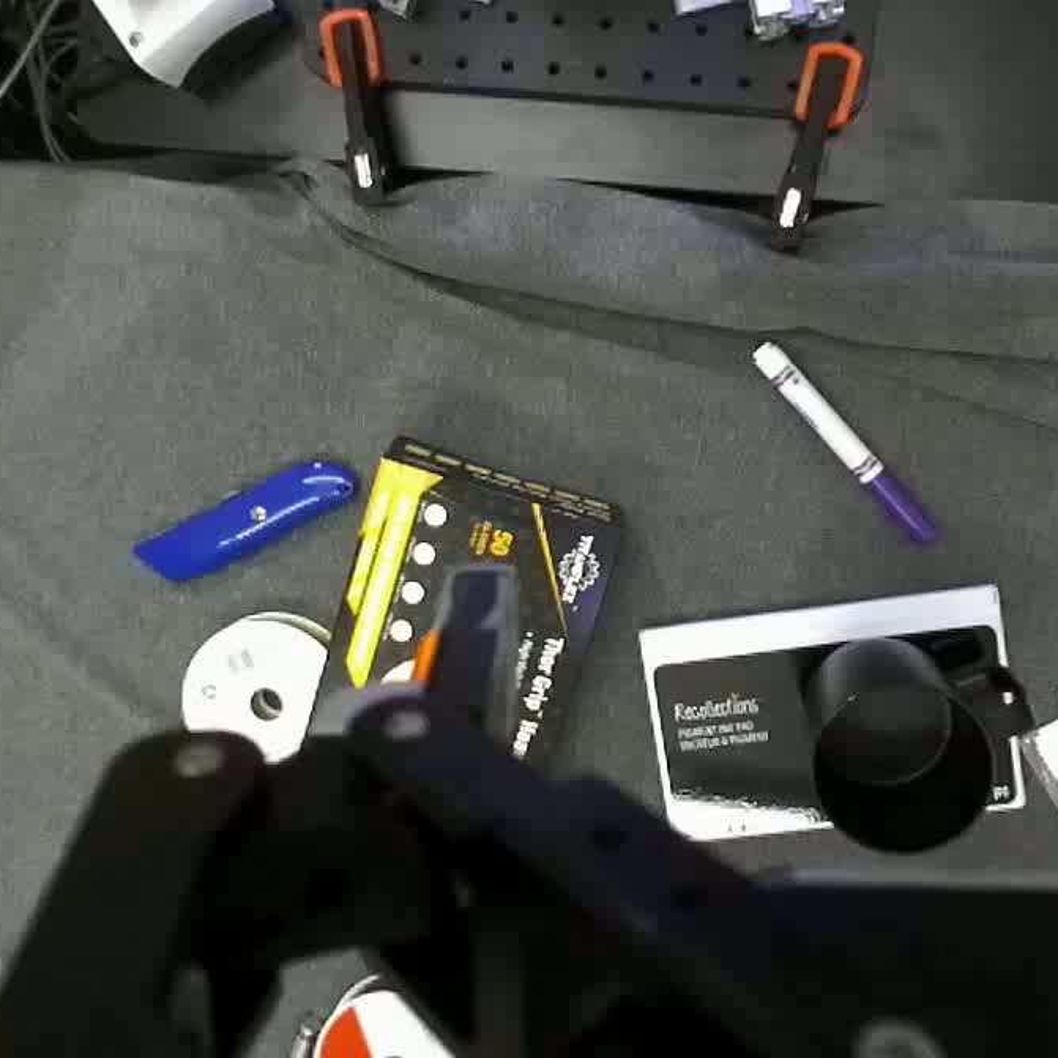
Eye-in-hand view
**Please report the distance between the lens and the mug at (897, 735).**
60.3cm

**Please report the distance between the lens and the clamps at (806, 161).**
60.6cm

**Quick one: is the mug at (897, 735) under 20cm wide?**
yes

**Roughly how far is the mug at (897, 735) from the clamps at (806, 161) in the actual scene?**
30.4cm

